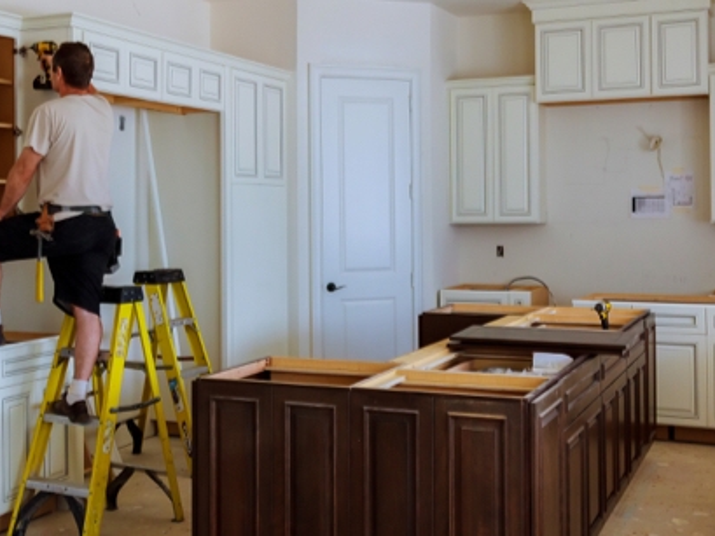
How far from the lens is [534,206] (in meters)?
7.34

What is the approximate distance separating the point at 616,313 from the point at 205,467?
290 centimetres

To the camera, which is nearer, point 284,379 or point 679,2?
point 284,379

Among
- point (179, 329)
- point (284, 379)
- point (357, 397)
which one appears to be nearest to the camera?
point (357, 397)

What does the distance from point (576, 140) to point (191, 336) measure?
3.68 m

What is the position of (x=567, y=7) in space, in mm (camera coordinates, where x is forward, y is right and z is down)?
(6959, 1412, -1758)

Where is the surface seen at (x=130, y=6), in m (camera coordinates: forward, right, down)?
(6.07, -1.36, -1.57)

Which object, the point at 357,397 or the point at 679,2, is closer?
the point at 357,397

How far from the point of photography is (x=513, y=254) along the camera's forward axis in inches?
303

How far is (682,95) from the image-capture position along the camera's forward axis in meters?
6.82

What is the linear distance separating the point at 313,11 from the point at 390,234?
62.6 inches

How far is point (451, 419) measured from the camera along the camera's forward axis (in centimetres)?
312

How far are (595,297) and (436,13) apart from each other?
2.31 metres

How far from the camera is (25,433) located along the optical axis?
4.52m

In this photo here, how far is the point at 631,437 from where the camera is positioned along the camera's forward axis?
15.9ft

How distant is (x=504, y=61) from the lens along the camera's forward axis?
7.61m

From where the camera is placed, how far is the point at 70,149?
13.6 feet

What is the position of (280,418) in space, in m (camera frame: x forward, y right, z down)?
(3.30, -0.25, 0.49)

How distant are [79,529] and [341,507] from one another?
1579 millimetres

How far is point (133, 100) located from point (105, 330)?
4.51 ft

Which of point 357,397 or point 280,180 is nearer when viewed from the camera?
point 357,397

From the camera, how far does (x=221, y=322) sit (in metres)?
6.16

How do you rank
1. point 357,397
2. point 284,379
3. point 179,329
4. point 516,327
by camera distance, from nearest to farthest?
point 357,397 < point 284,379 < point 516,327 < point 179,329
